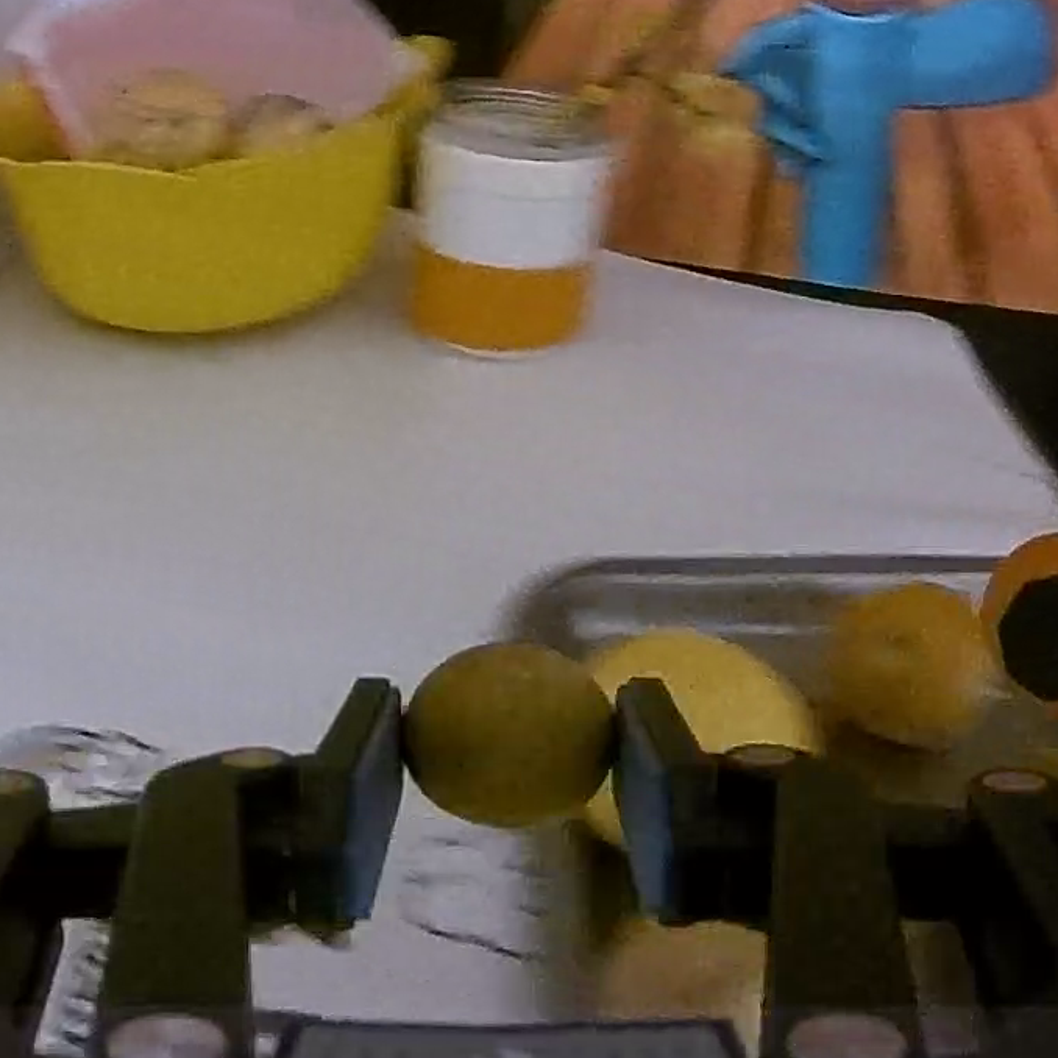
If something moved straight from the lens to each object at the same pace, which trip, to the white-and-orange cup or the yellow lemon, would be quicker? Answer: the yellow lemon
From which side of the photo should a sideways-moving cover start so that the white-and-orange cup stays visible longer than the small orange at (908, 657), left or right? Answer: right
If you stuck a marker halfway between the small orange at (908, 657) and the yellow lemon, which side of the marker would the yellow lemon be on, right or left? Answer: left
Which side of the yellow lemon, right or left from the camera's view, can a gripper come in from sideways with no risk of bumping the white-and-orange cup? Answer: right
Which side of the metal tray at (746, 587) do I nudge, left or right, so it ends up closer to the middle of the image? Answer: right
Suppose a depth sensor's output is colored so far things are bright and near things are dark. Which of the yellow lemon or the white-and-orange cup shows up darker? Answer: the yellow lemon
